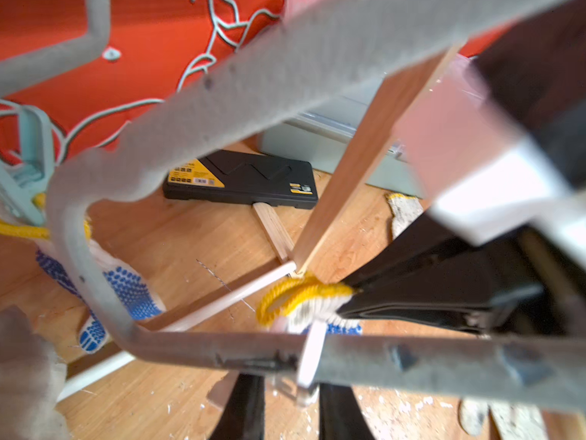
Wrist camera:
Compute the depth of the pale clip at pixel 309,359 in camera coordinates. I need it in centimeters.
7.3 centimeters.
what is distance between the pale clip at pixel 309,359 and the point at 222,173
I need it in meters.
They're about 0.365 meters apart.
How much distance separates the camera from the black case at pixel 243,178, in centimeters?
About 41.0 centimeters.
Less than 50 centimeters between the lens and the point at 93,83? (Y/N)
Y
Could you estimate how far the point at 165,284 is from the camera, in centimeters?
Estimated at 32.2 centimeters.
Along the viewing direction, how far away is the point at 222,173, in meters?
I'd estimate 0.402 meters.
